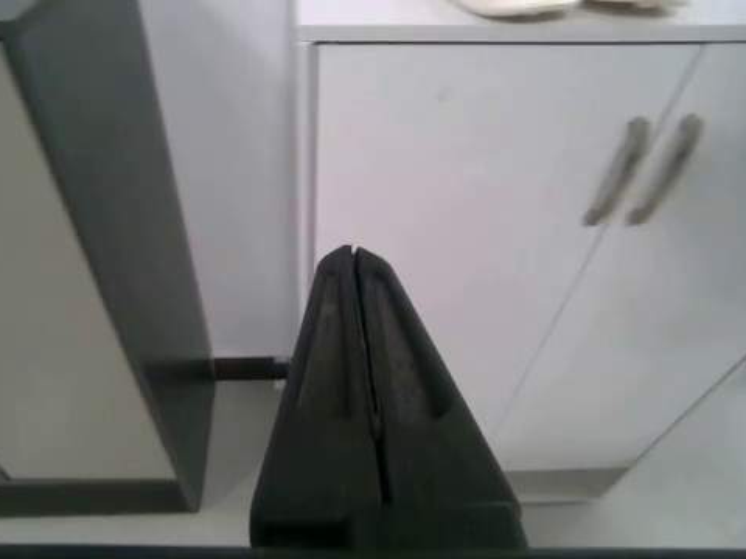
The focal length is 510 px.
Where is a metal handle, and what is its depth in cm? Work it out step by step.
Pixel: (692, 124)
Opposite edges: (636, 224), (698, 116)
Apparent size = √((698 − 636)² + (224 − 116)²) = 125 px
Actual size ≈ 9.1 cm
Distance = focal length × actual size ÷ apparent size = 510 × 9.1 ÷ 125 = 37.1 cm
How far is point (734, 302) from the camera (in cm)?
47.6
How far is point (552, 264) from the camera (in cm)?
44.3
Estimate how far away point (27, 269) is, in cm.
43.4
